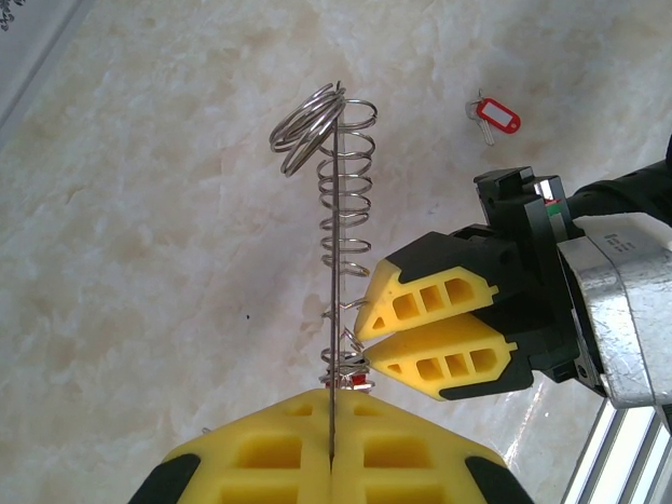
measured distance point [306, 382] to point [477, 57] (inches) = 15.3
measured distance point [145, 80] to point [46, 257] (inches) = 9.2
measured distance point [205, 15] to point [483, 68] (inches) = 13.0
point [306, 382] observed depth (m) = 0.417
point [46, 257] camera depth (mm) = 467
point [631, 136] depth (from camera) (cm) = 43.1
